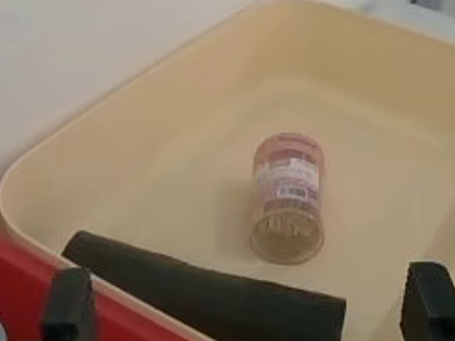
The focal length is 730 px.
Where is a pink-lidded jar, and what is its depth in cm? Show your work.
Position in the image: (288, 235)
Opposite edges: (253, 198), (321, 198)
Span in pixels = 321 - 253 = 68 px
Real span ≈ 4.6 cm
Depth = focal length * real span / span in pixels = 730 * 4.6 / 68 = 49.4 cm
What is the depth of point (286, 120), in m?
0.621
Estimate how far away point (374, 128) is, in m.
0.623
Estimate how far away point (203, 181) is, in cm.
54.4
